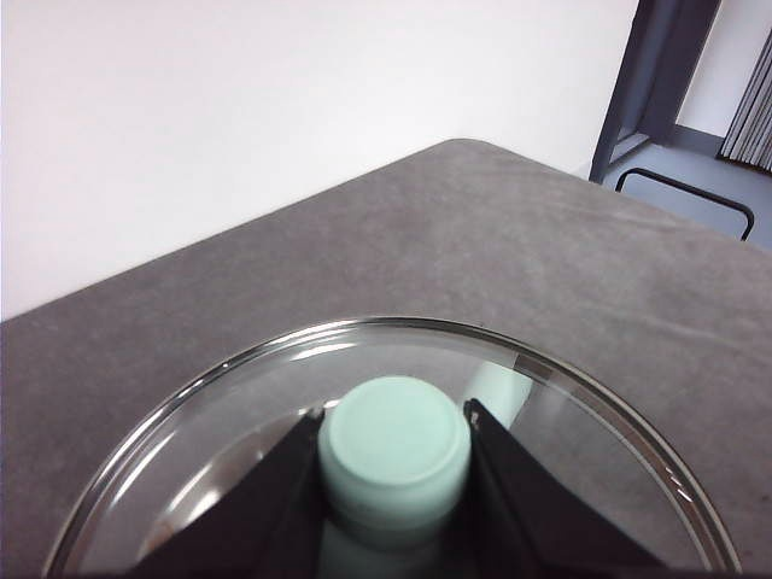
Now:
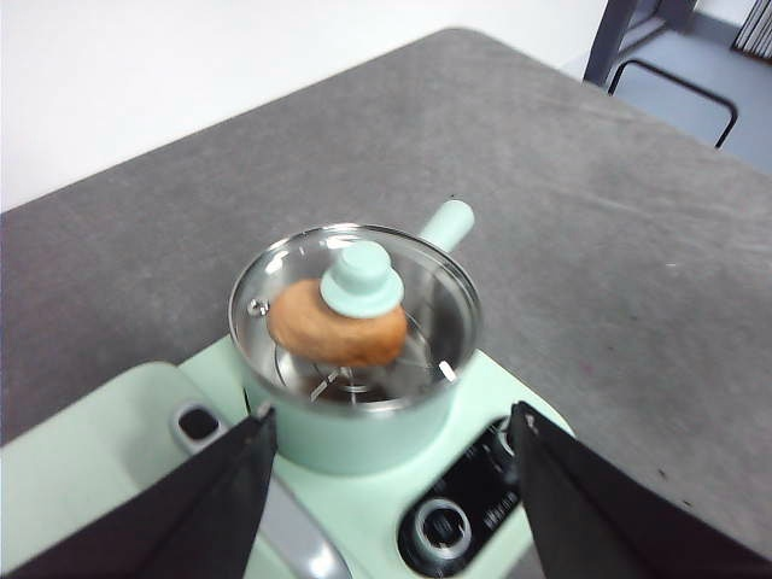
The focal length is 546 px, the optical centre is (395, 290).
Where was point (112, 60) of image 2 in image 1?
[43, 175]
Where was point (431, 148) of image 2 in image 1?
[447, 268]
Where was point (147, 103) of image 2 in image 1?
[91, 226]
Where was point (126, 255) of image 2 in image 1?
[33, 433]
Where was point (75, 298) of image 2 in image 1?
out of view
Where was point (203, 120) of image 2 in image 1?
[166, 244]
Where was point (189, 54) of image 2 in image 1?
[149, 167]
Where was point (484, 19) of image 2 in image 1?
[488, 130]
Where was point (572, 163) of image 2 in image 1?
[620, 280]
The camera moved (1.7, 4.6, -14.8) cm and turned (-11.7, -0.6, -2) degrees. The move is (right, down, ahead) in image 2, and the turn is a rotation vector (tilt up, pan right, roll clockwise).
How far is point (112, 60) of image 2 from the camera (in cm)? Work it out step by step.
Same point in image 1: (43, 175)
Lens distortion: small
Corrected for the turn = (43, 175) rotated by (11.7, 0.6, 2) degrees = (33, 39)
Parallax in x = 33 − 112 = -79 px
Pixels from centre = 33 − 395 = -362 px
Depth = (focal length × move right − pixels from centre × move ahead) / parallax = (546 × 1.7 − (-362) × (-14.8)) / (-79) = (928.2 − 5357.6) / (-79) = -4429.4 / (-79) = 56.1 cm
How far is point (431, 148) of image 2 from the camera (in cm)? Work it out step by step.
Same point in image 1: (447, 268)
Lens distortion: small
Corrected for the turn = (447, 268) rotated by (11.7, 0.6, 2) degrees = (457, 156)
Parallax in x = 457 − 431 = 26 px
Pixels from centre = 457 − 395 = 62 px
Depth = (focal length × move right − pixels from centre × move ahead) / parallax = (546 × 1.7 − 62 × (-14.8)) / 26 = (928.2 − (-917.6)) / 26 = 1845.8 / 26 = 71.0 cm
